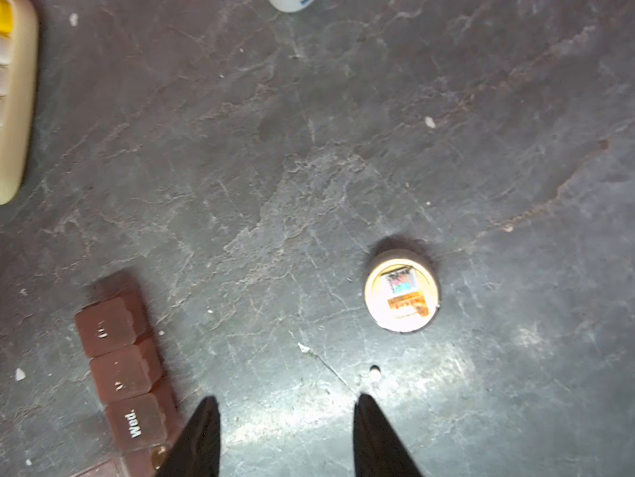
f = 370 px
From which side should air be blown at the box at 126,373 to move it toward the photo's middle, left or right? Answer: left
Scanning the photo from top to bottom, do you reach the white pill at 374,373 before the cap at 402,292? Answer: no
With x increasing rightward, is the step dx from the image centre to the box at 126,373 positive? Answer: no
